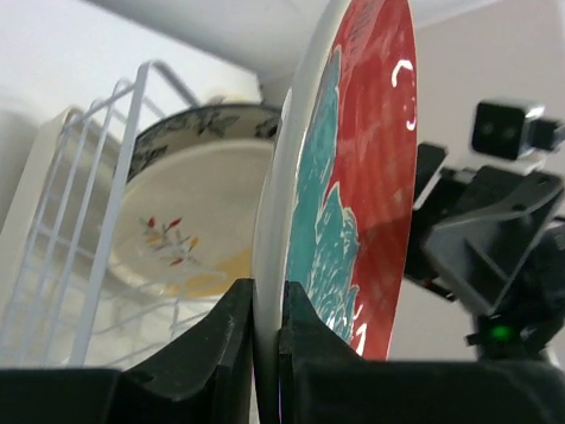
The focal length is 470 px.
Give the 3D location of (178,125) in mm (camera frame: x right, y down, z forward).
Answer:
(-75, -63, 341)

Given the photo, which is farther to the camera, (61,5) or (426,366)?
(61,5)

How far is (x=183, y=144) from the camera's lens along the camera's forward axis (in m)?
0.335

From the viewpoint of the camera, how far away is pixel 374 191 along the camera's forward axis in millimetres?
247

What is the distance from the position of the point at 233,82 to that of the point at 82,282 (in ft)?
1.587

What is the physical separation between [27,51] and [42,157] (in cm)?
11.6

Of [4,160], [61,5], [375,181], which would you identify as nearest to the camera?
[375,181]

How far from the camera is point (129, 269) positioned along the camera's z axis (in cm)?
40.6

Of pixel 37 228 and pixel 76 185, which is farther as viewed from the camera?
pixel 76 185

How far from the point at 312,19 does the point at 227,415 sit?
2.513ft

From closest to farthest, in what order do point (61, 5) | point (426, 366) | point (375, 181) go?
1. point (426, 366)
2. point (375, 181)
3. point (61, 5)

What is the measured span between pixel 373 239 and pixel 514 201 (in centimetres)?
9.2

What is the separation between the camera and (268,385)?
0.332 ft

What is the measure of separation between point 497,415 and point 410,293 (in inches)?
36.93

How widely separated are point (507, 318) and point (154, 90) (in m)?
0.466

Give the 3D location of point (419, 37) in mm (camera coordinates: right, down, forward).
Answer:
(256, -325, 878)

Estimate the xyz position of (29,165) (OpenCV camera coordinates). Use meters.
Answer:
(-0.202, -0.037, 0.371)

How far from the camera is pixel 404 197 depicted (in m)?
0.267

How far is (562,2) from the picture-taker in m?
0.796

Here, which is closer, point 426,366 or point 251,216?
point 426,366

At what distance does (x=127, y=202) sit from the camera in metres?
0.349

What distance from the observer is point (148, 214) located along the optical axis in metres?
0.367

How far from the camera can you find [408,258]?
31.1 cm
